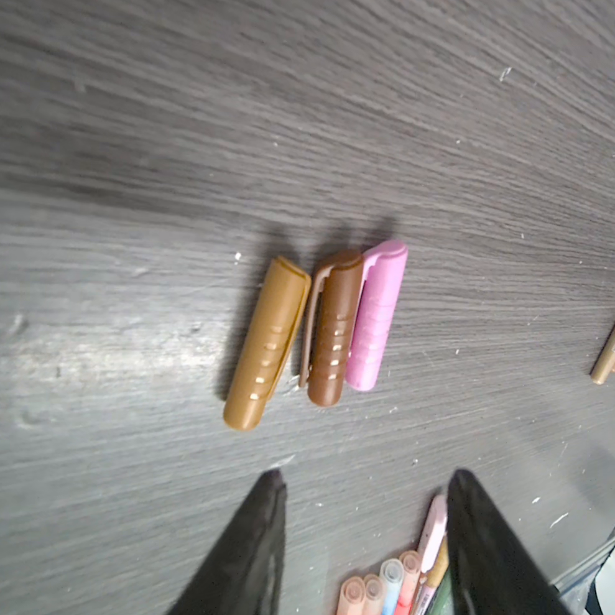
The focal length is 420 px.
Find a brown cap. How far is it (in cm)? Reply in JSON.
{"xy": [288, 282], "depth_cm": 12.7}
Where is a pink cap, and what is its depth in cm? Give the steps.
Position in the image: (387, 256)
Opposite edges: (356, 389), (389, 240)
Size in the image = √((389 − 356)² + (389 − 240)²) = 153 px
Physical size ≈ 5.8 cm
Distance from the camera = focal length × physical size / size in the image = 420 × 5.8 / 153 = 15.9 cm
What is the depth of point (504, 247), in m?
0.199
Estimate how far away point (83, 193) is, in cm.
10.0
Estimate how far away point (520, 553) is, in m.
0.070
